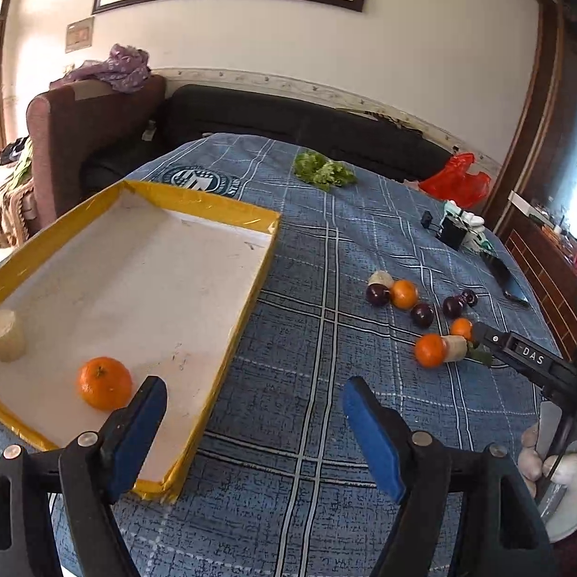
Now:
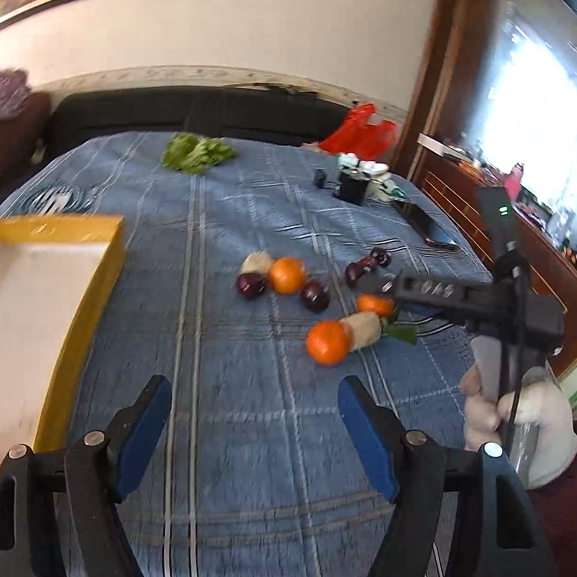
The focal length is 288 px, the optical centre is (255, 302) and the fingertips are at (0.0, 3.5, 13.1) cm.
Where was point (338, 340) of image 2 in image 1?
[438, 351]
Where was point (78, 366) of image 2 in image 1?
[244, 326]
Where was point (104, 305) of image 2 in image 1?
[263, 282]
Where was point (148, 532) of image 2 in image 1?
[283, 465]
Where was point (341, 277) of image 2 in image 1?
[439, 306]
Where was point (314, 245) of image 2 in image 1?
[421, 276]
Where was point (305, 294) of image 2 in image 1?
[416, 312]
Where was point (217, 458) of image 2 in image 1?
[344, 418]
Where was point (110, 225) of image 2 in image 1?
[270, 217]
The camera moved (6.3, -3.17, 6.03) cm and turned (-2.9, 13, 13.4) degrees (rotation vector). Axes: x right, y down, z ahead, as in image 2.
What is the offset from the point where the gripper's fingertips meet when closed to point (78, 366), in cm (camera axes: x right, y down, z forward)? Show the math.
In image 1: (244, 326)
Lens distortion: too large to triangulate
Estimated depth ≈ 16.7 cm
Right of the camera ≈ -12.2 cm
Down from the camera ≈ 4.4 cm
From the fingertips = (right, down, depth) − fingertips = (-12.2, 4.4, 16.7) − (0.0, 3.5, 13.1) = (-12.2, 0.9, 3.6) cm
Is that point where the fingertips would close? no
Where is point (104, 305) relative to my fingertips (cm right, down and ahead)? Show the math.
In image 1: (263, 282)
Lens distortion: too large to triangulate
Estimated depth ≈ 21.8 cm
Right of the camera ≈ -12.6 cm
Down from the camera ≈ 0.2 cm
From the fingertips = (right, down, depth) − fingertips = (-12.6, 0.2, 21.8) − (0.0, 3.5, 13.1) = (-12.6, -3.3, 8.7) cm
Is that point where the fingertips would close? no
